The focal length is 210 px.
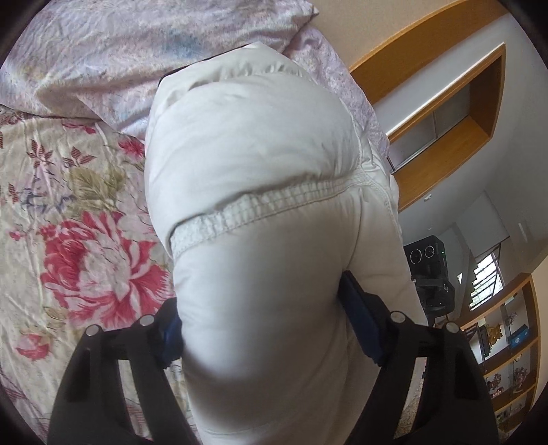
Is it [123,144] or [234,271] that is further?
[123,144]

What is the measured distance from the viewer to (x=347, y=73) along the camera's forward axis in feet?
1.149

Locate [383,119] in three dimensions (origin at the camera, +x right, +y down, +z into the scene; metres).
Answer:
(0.393, -0.369, 0.606)

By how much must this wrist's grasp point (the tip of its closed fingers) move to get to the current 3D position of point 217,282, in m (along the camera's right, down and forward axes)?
(-0.021, -0.012, -0.054)

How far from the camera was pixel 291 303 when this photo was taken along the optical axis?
0.083 metres

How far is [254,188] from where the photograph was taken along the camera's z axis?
8.4cm

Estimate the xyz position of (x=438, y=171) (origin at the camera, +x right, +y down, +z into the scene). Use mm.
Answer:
(1306, -409, 1243)

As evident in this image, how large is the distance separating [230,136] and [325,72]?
1.257 ft

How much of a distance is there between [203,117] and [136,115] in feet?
0.629

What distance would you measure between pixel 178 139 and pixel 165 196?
2.9 cm

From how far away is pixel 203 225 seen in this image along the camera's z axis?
8.1 centimetres

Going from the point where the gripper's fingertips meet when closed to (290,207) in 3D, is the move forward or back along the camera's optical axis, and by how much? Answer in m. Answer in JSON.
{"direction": "back", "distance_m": 0.042}

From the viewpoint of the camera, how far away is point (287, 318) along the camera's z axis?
82mm

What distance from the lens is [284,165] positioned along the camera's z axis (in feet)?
0.292

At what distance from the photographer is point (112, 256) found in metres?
0.145

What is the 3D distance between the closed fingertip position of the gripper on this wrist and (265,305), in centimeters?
5.3

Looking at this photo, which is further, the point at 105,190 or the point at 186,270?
the point at 105,190

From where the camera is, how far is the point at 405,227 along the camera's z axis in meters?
2.009

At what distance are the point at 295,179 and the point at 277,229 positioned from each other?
0.024 m

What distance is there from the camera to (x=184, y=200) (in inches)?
3.21

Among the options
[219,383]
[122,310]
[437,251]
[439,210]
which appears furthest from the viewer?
[439,210]

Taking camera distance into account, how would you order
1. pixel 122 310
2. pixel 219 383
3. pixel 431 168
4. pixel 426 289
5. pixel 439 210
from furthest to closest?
pixel 439 210 → pixel 431 168 → pixel 426 289 → pixel 122 310 → pixel 219 383

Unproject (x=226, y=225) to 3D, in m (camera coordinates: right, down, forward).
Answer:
(-0.018, 0.001, 0.081)

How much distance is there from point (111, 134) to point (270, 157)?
0.831ft

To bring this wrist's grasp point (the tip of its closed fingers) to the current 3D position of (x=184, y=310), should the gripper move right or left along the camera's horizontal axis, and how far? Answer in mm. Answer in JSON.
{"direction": "left", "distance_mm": 38}

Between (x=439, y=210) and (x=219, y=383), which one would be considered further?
(x=439, y=210)

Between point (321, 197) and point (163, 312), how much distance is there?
9.1 cm
